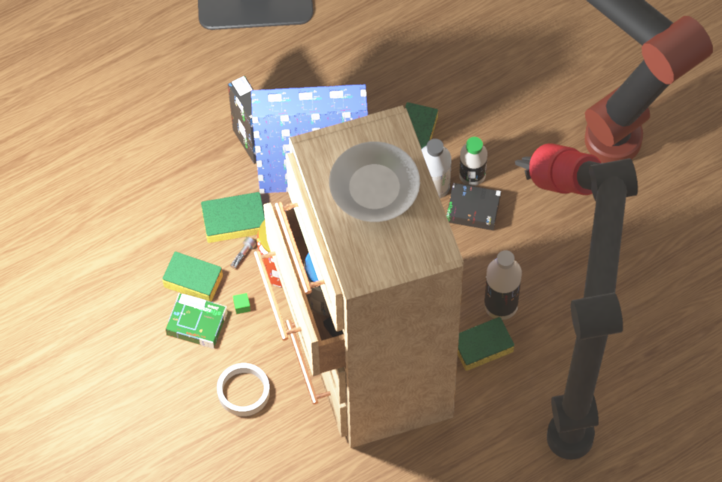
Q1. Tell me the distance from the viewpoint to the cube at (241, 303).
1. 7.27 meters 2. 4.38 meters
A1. 2

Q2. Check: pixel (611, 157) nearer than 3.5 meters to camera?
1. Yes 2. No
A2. 2

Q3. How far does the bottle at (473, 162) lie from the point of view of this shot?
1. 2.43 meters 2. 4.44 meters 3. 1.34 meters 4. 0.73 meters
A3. 2

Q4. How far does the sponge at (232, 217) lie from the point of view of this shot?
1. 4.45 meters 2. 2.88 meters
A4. 1

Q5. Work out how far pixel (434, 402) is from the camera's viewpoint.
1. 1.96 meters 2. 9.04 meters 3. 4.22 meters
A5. 3

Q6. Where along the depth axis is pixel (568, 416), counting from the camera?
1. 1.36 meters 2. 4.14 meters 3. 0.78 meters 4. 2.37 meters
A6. 2

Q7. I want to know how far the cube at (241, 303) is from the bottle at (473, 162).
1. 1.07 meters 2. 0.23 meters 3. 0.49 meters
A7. 3

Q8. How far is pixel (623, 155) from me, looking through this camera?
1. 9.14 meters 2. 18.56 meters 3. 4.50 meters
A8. 3

